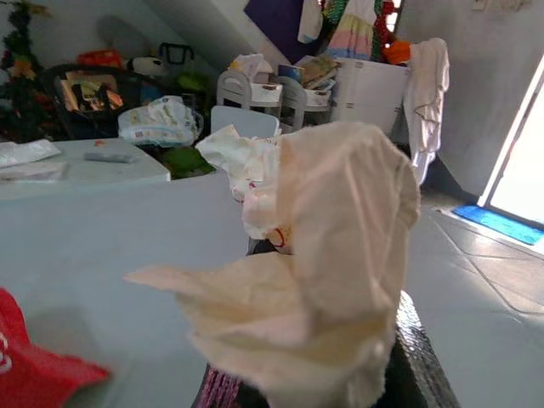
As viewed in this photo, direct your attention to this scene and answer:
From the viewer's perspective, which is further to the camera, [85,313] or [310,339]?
[85,313]

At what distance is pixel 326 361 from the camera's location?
6.5cm

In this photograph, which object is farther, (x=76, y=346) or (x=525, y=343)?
(x=525, y=343)

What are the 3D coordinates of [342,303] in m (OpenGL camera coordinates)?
(0.014, -0.020, -0.065)

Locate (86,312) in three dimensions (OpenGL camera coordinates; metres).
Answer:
(-0.140, -0.088, -0.261)

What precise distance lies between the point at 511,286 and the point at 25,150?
1.41m

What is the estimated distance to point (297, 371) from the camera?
6.4 cm

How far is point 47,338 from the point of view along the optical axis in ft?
0.76

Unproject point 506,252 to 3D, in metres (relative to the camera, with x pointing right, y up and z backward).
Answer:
(0.330, -0.079, -0.480)

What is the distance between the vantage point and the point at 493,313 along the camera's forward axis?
0.34 metres

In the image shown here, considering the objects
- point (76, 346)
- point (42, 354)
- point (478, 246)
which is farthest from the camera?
point (478, 246)

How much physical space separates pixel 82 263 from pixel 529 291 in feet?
1.57

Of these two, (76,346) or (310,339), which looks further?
(76,346)

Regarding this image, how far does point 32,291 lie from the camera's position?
0.895 ft

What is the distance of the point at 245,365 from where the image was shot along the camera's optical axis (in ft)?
0.21

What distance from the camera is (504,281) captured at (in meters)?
0.41

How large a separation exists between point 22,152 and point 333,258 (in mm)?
1421

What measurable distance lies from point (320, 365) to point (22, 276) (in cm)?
31.2

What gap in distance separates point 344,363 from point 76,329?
0.796ft

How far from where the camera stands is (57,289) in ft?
0.92

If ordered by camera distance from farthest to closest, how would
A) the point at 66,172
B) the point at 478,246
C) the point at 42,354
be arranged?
1. the point at 66,172
2. the point at 478,246
3. the point at 42,354

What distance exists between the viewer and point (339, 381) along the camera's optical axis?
6.5cm

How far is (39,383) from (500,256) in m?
0.52
